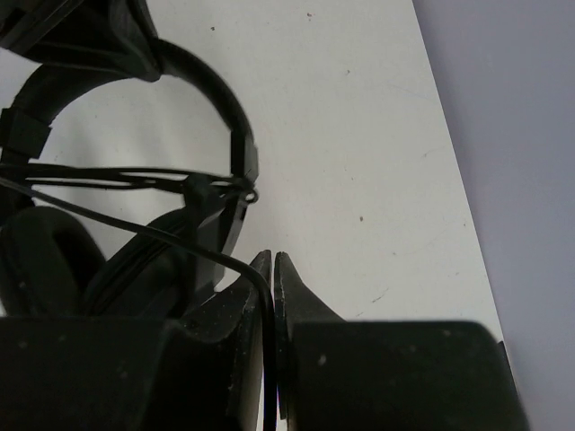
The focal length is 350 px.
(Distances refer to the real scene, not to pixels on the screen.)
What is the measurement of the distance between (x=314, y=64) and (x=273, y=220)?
221mm

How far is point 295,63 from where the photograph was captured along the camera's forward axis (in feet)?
1.50

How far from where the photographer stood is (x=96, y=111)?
352 mm

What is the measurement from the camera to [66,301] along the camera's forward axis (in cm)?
18.1

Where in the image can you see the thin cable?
(180, 244)

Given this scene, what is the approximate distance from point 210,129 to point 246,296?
1.119 feet

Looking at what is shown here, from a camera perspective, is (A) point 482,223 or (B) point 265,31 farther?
(A) point 482,223

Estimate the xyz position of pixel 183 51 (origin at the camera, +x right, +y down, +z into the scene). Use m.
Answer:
(-0.063, -0.103, 0.212)

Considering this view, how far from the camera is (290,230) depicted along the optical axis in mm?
434

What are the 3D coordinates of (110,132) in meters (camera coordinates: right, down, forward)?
(-0.180, -0.090, 0.356)

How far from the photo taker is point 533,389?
22.71 inches

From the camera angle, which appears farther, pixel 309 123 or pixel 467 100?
pixel 467 100

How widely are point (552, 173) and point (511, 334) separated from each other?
0.917ft

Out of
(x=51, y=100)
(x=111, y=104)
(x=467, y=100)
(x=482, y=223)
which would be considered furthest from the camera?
(x=482, y=223)

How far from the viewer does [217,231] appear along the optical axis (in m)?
0.20

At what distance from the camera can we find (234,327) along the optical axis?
70 millimetres

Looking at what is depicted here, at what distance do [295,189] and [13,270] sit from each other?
12.20 inches

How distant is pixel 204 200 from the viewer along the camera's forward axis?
181 millimetres
